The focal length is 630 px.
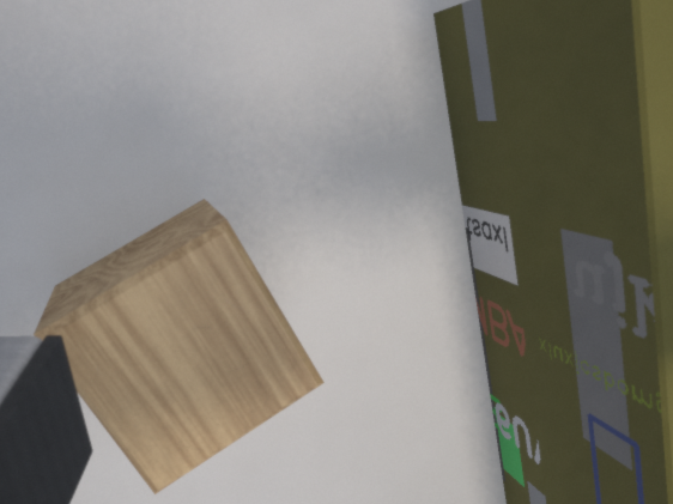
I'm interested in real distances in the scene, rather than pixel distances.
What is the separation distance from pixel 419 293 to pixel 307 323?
0.106 feet

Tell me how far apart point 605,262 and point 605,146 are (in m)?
0.023

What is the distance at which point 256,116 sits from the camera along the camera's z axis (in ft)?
0.491

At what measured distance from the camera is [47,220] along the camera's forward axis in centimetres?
13.9

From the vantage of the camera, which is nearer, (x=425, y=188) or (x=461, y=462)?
(x=425, y=188)

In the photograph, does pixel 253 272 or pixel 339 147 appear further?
pixel 339 147

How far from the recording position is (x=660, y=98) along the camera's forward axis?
0.339ft

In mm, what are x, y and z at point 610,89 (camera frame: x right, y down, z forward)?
(46, -28, 108)

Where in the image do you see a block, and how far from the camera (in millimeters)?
[177,344], 115 millimeters

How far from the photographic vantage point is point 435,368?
0.178 metres

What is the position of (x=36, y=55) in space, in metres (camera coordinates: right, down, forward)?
(-0.063, -0.041, 0.133)

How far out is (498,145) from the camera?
0.477 ft

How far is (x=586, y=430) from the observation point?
14.3cm

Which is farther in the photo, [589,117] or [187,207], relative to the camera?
[187,207]

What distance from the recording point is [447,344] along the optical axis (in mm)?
178

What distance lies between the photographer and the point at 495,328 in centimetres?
17.1

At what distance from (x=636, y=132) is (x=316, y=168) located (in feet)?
0.245

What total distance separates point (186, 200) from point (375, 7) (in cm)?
6.5
